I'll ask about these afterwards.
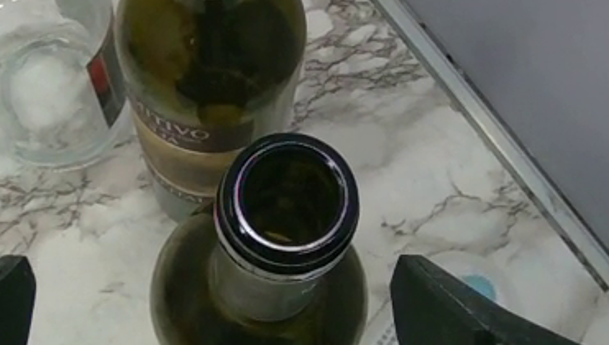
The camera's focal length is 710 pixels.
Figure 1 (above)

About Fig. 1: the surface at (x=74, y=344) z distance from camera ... 15.7 inches
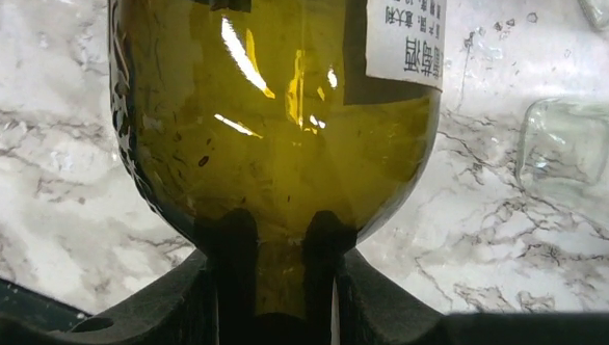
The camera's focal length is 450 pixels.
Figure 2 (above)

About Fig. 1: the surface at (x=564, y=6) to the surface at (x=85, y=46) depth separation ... 3.5 inches
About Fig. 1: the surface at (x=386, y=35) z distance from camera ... 19.4 inches
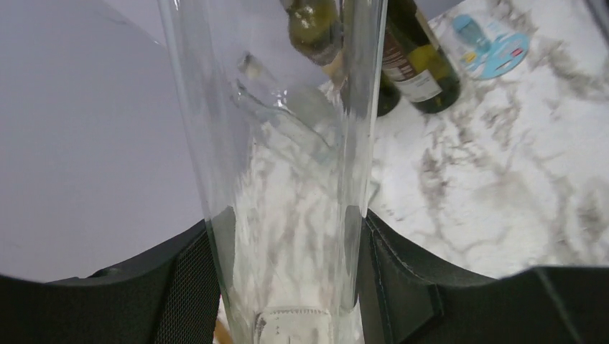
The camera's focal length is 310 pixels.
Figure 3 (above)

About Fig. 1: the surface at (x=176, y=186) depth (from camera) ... 13.5 inches
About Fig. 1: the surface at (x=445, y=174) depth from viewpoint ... 18.2 inches
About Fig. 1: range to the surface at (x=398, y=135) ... 18.4 inches
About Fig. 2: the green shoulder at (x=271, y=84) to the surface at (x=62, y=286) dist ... 10.2 inches
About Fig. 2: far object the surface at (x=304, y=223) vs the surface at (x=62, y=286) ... the surface at (x=62, y=286)
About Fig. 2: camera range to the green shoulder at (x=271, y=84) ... 3.4 inches
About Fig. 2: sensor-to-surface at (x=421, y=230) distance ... 10.8 inches
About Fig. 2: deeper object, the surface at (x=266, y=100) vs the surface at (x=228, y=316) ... the surface at (x=228, y=316)
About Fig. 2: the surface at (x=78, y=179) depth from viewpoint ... 10.5 inches
